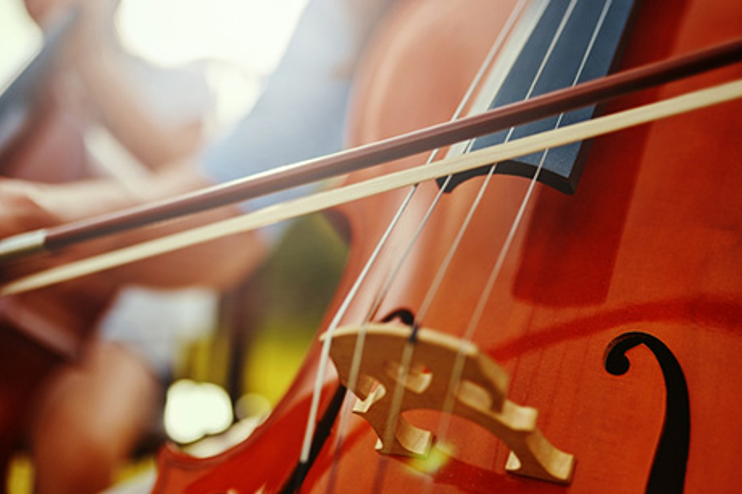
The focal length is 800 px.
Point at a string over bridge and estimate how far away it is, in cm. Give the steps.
Position in the image: (439, 394)
Edge pixels: (323, 336), (571, 459)
Size in the image = √((571 - 323)² + (459 - 336)²) = 277 px
Real size ≈ 9.5 cm
Distance = focal length · real size / size in the image = 800 · 9.5 / 277 = 27.4 cm
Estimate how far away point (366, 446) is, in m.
0.315
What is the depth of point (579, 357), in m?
0.314
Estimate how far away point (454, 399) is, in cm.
26.8
